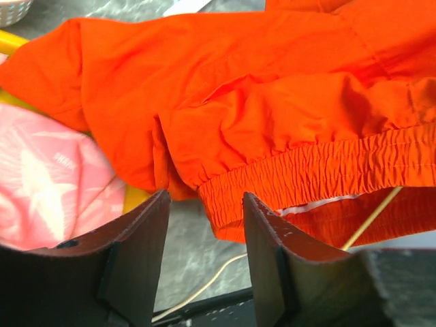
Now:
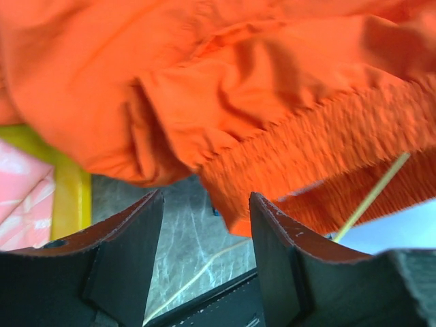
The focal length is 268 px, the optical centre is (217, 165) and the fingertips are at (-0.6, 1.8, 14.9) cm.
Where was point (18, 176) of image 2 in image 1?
[102, 169]
